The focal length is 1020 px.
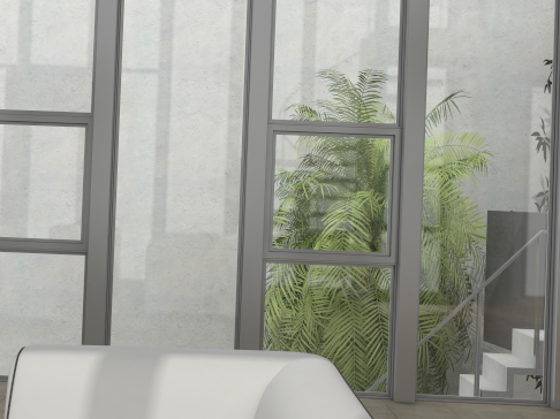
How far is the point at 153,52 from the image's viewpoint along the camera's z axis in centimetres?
607

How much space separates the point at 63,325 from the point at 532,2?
11.1 ft

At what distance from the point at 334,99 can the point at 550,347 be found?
192 centimetres

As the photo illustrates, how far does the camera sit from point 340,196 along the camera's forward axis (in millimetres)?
6161

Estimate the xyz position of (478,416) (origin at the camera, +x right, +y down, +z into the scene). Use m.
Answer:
(1.09, 1.14, 5.83)

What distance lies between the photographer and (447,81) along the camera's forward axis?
6190 mm

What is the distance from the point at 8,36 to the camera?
19.7 ft

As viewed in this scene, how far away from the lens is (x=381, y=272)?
619cm

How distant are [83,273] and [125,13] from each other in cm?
159

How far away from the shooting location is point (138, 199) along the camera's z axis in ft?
20.0

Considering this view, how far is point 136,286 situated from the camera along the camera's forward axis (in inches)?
240

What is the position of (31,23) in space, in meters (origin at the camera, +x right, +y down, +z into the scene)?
(-1.50, -1.12, 6.02)

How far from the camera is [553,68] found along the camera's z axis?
6.23 metres

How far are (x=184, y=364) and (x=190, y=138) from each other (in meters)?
3.29

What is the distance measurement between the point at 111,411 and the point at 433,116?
12.4 ft

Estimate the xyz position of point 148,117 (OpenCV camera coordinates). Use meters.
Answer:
(-0.79, -0.55, 6.08)

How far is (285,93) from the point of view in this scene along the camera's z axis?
20.1 feet

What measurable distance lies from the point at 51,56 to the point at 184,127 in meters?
0.91
